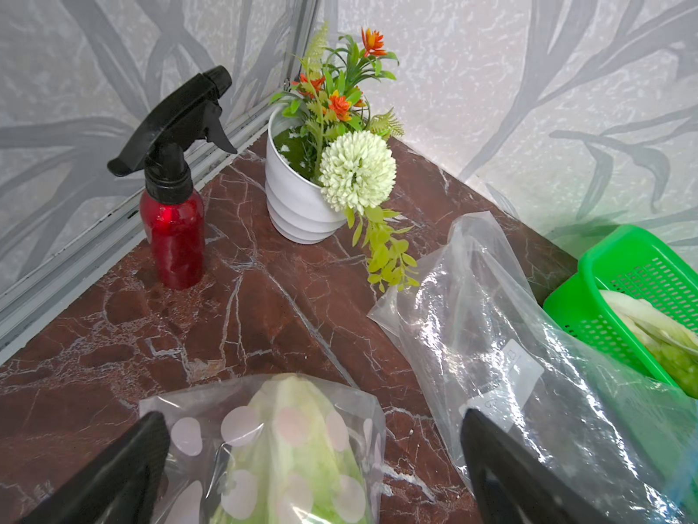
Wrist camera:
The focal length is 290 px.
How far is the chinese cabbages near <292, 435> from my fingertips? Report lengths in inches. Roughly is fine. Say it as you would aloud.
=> five inches
